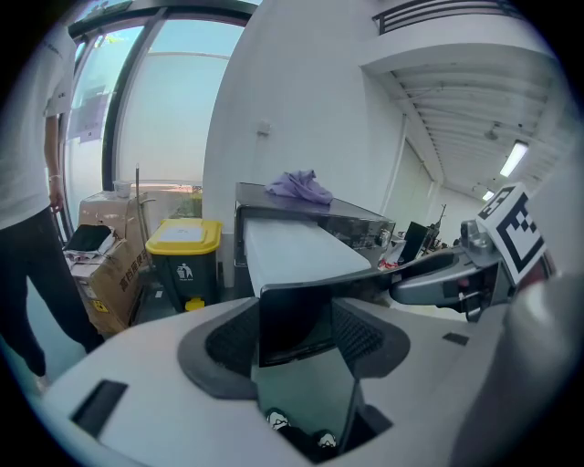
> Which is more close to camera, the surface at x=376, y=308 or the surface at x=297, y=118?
surface at x=376, y=308
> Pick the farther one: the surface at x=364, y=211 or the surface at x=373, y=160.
surface at x=373, y=160
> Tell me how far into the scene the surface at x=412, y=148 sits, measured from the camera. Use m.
1.990
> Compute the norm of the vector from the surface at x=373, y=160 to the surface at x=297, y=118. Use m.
1.106
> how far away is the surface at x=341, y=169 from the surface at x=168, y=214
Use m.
1.733
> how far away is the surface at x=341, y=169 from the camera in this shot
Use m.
1.273
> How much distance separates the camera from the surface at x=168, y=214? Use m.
1.003
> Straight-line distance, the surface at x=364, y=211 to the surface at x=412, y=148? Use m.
2.997
